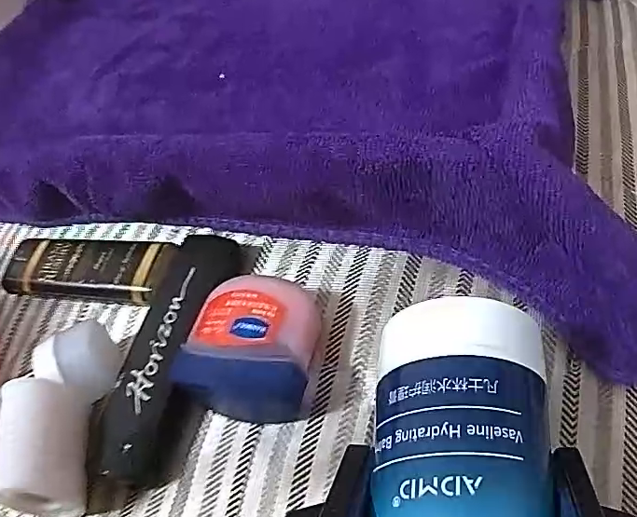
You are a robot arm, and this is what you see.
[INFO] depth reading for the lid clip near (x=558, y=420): No lid clip in this image
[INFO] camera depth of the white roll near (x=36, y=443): 13.1 centimetres
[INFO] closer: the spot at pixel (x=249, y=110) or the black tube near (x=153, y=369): The black tube near (x=153, y=369)
